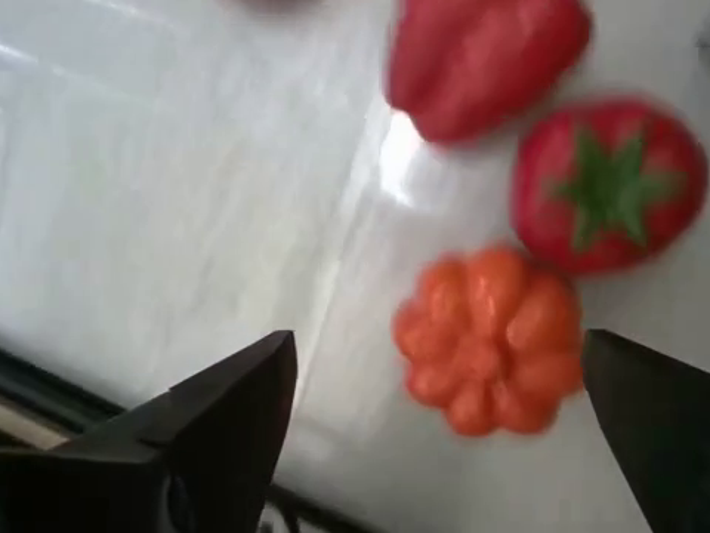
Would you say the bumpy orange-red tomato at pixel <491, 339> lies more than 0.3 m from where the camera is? no
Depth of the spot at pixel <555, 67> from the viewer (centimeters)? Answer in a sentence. The range from the camera to the spot at pixel <555, 67> is 15.5 cm.
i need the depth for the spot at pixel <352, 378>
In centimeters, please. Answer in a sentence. The spot at pixel <352, 378> appears at a camera distance of 25.8 cm.
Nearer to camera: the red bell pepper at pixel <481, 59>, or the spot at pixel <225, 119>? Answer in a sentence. Of the red bell pepper at pixel <481, 59> and the spot at pixel <225, 119>, the lower depth value goes to the red bell pepper at pixel <481, 59>.
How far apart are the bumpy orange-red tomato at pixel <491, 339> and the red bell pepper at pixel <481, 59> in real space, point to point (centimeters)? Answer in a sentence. In the real scene, the bumpy orange-red tomato at pixel <491, 339> and the red bell pepper at pixel <481, 59> are separated by 10.0 cm, point to point.
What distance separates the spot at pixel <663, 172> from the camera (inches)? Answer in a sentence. From the viewpoint of this photo, the spot at pixel <663, 172> is 5.9 in away.
